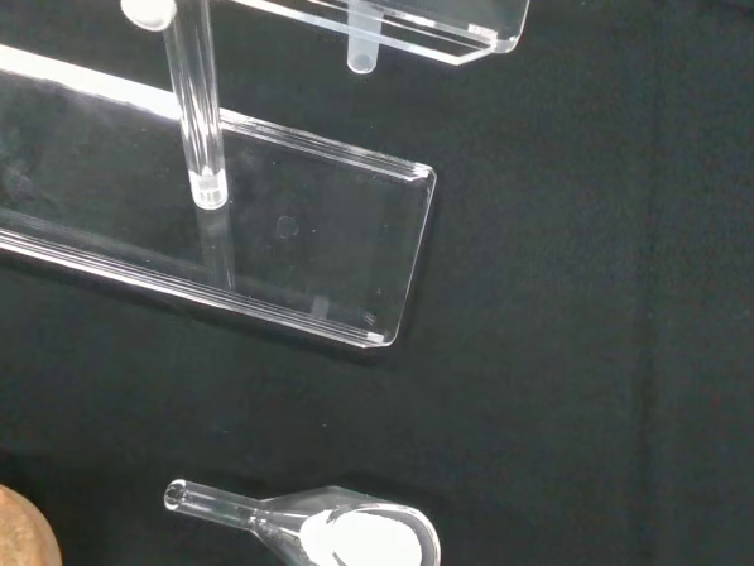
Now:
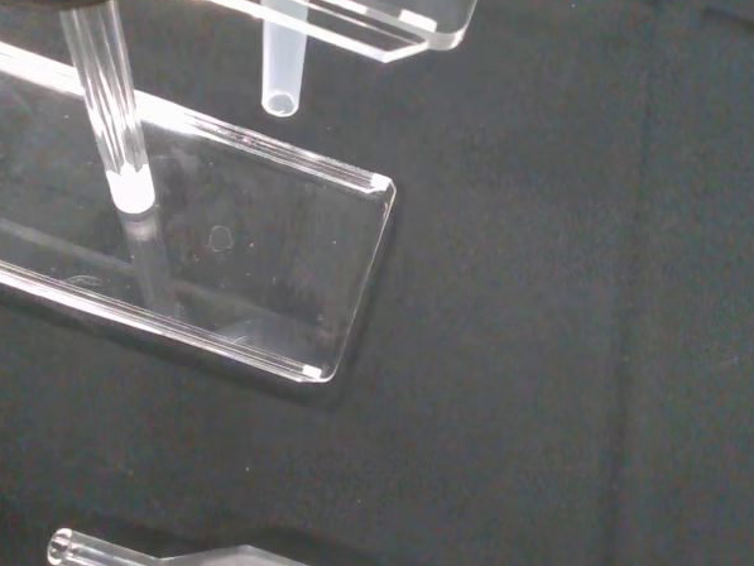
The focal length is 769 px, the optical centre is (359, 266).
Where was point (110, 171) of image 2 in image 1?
[193, 172]
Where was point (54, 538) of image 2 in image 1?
[170, 488]
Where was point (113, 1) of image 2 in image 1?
[209, 25]
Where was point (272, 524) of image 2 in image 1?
[350, 470]
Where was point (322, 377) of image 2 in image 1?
[384, 341]
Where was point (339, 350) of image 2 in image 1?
[397, 319]
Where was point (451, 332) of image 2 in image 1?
[493, 300]
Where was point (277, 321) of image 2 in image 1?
[340, 297]
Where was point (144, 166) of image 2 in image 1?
[222, 166]
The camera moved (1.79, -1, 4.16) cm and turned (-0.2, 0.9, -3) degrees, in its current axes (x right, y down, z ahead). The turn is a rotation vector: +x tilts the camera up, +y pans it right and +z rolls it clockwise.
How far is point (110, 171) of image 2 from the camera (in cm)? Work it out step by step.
Match in image 1: (193, 172)
Lens distortion: small
With the camera's turn undone = (193, 172) rotated by (0.2, -0.9, 3) degrees = (185, 160)
Parallax in x = 185 - 110 = 75 px
Pixels from centre = 185 - 359 = -174 px
Depth = (focal length · move right - pixels from centre · move ahead) / parallax = (769 · 1.79 - (-174) · 4.16) / 75 = (1376.51 - (-723.84)) / 75 = 2100.35 / 75 = 28.0 cm
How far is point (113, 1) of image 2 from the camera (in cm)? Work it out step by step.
Match in image 1: (209, 25)
Lens distortion: small
With the camera's turn undone = (209, 25) rotated by (0.2, -0.9, 3) degrees = (209, 13)
Parallax in x = 209 - 113 = 96 px
Pixels from centre = 209 - 359 = -150 px
Depth = (focal length · move right - pixels from centre · move ahead) / parallax = (769 · 1.79 - (-150) · 4.16) / 96 = (1376.51 - (-624)) / 96 = 2000.51 / 96 = 20.8 cm
